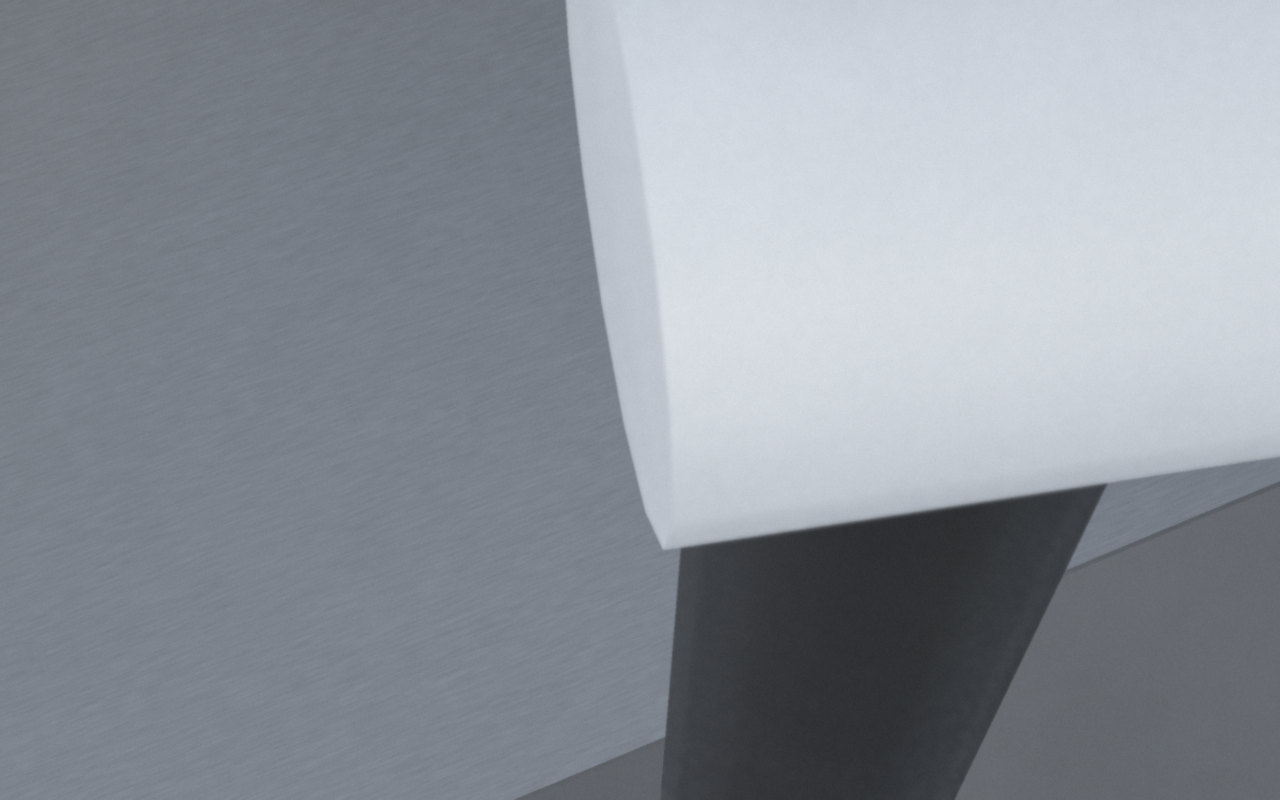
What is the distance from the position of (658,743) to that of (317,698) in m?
0.970

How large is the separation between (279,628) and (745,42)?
1459 millimetres

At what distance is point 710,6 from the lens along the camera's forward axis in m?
0.174

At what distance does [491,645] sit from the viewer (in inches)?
62.77

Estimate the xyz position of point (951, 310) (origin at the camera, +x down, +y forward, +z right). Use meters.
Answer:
(-0.007, 0.176, 0.023)

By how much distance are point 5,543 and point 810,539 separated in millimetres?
1471

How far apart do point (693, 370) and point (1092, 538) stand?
1.497 meters

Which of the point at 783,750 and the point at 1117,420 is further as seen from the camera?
the point at 783,750

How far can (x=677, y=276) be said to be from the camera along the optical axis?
0.562ft

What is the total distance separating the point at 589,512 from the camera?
1.640 meters

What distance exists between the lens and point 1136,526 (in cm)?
164.0

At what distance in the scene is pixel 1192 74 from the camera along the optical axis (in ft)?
0.572

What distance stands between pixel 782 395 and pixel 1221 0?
0.145 ft

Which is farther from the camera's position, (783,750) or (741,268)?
(783,750)

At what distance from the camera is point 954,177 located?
17.3 cm

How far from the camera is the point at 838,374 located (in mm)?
176

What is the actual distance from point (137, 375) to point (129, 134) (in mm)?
208

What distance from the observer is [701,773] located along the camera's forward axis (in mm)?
321

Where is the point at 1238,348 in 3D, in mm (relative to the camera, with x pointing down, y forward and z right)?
(-4, 181, 46)

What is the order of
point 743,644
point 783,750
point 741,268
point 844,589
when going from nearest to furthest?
point 741,268 → point 844,589 → point 743,644 → point 783,750

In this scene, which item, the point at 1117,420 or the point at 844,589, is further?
the point at 844,589

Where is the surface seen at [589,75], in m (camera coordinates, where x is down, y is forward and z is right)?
(-0.028, 0.203, -0.004)

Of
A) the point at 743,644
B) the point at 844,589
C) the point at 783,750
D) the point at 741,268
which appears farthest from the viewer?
the point at 783,750
